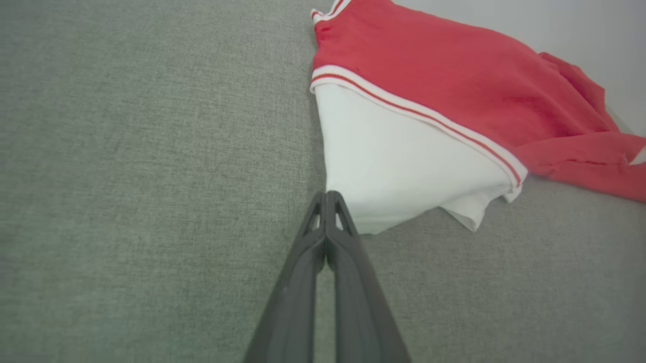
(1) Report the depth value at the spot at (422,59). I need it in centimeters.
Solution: About 20.3 cm.
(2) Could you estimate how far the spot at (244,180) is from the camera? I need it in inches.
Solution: About 5.2 in.
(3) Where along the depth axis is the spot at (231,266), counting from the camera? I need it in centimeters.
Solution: About 11.6 cm.
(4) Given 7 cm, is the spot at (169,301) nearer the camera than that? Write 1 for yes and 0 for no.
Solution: 0
